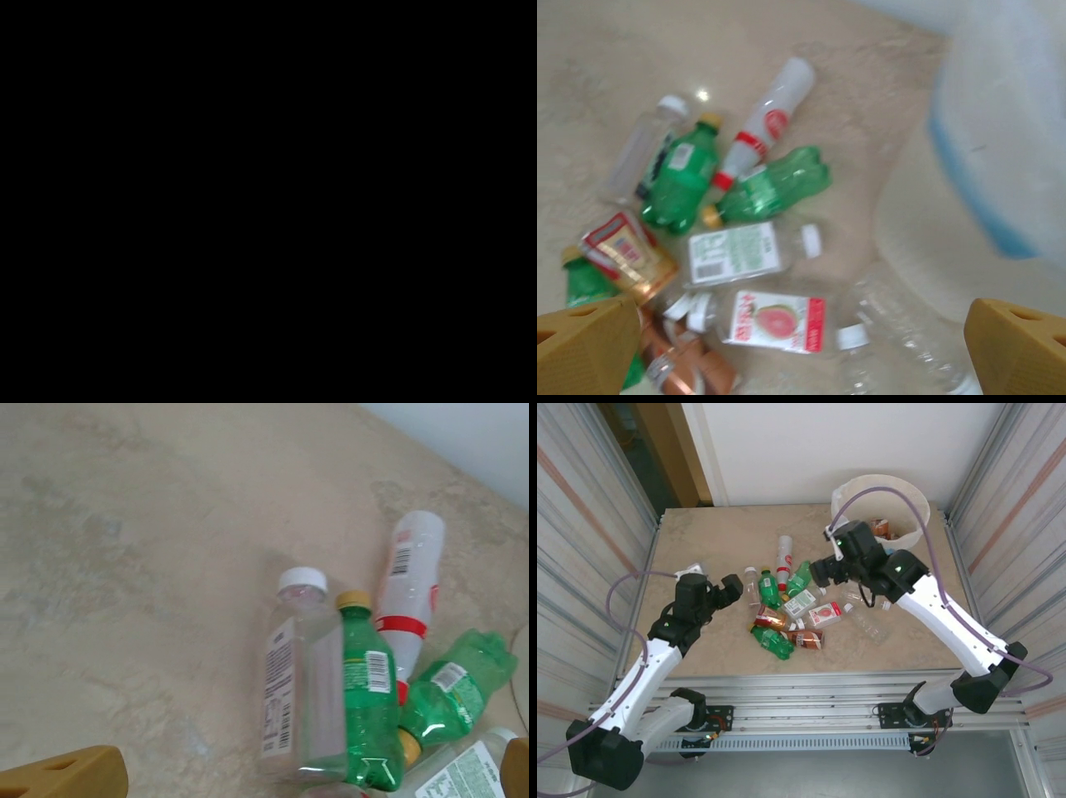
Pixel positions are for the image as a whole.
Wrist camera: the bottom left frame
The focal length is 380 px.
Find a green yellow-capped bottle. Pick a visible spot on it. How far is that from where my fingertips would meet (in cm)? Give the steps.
Where the fingertips would meet: at (309, 758), depth: about 9.4 cm
Green yellow-capped bottle: at (369, 697), depth: about 27.1 cm
Forward = object depth - fingertip depth = 27.1 - 9.4 = 17.7 cm
Right of the fingertips: about 4.4 cm
Down from the fingertips: about 2.0 cm
Straight-line distance = sqrt(forward^2 + right^2 + down^2) = sqrt(17.7^2 + 4.4^2 + 2.0^2) = 18.3 cm
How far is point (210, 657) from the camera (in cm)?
28.9
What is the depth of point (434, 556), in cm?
37.7
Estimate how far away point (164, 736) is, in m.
0.253
